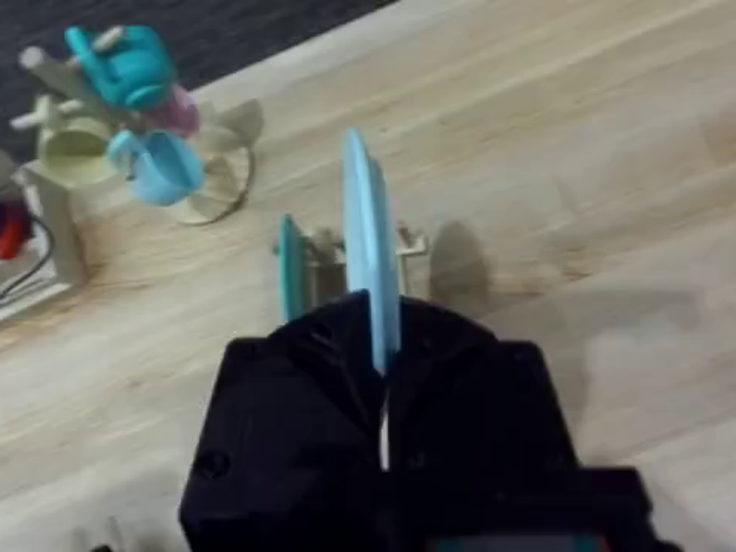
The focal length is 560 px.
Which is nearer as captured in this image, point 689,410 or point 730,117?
point 689,410

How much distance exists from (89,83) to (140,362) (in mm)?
247

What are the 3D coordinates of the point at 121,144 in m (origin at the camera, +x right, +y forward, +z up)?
(-0.176, 0.402, 0.094)

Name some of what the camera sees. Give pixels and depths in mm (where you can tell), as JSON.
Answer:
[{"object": "table", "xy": [678, 184], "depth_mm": 454}, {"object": "teal plate", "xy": [290, 266], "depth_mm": 380}, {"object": "small wooden dish rack", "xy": [413, 247], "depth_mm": 471}, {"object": "light blue plate", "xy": [364, 230]}]

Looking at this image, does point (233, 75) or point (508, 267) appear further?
point (233, 75)

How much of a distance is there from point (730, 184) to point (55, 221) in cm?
59.3

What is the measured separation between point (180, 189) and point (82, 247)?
185mm

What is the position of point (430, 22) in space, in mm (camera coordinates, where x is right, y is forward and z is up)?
(59, 530, 242)

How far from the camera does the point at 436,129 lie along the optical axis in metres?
0.505

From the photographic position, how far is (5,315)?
540 mm

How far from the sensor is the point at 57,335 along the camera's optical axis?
536 millimetres

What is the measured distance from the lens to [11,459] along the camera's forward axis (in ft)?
1.698

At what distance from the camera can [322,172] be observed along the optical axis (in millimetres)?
517

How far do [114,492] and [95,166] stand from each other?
0.916 feet

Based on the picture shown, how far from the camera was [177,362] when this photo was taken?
506 millimetres

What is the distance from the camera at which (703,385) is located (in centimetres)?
42.1

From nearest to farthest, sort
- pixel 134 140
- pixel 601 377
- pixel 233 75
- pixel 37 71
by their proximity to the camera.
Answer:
pixel 37 71
pixel 134 140
pixel 601 377
pixel 233 75

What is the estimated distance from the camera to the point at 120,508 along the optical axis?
48.8cm
